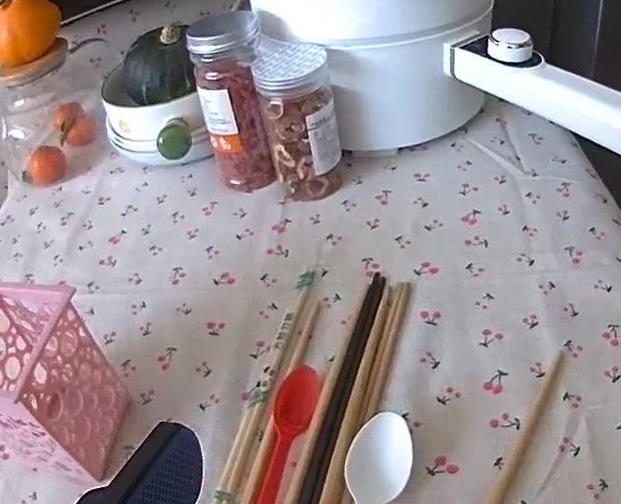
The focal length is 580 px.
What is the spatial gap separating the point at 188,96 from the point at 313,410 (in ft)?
0.982

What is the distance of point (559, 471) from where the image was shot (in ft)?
0.896

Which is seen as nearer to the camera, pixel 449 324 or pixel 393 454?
pixel 393 454

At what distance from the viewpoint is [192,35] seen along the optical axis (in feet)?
1.369

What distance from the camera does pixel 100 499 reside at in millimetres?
84

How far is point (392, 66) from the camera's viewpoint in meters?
0.434

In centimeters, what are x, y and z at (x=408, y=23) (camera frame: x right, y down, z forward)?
(6.8, -17.4, 40.9)

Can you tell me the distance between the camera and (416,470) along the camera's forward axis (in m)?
0.295

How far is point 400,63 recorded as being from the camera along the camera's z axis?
1.415ft

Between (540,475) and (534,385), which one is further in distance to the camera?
(534,385)

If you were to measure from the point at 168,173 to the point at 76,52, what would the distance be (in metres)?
0.177

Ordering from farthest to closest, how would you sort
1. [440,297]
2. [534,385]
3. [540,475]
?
1. [440,297]
2. [534,385]
3. [540,475]

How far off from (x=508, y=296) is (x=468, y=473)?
0.440 feet

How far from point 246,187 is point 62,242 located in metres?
0.179

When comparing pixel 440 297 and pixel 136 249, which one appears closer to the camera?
pixel 440 297

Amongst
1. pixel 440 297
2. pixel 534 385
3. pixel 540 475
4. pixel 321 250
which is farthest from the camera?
pixel 321 250

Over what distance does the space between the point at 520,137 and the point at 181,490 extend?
0.475 m

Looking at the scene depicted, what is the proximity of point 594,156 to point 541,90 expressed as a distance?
39.4cm

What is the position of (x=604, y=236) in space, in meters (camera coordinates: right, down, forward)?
(0.220, -0.012, 0.393)

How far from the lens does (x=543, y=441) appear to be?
0.950 ft

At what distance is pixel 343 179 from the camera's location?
0.492 metres

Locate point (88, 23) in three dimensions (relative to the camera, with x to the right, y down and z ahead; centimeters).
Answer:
(-29.2, -27.9, 64.8)

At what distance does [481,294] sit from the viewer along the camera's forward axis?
0.378 meters
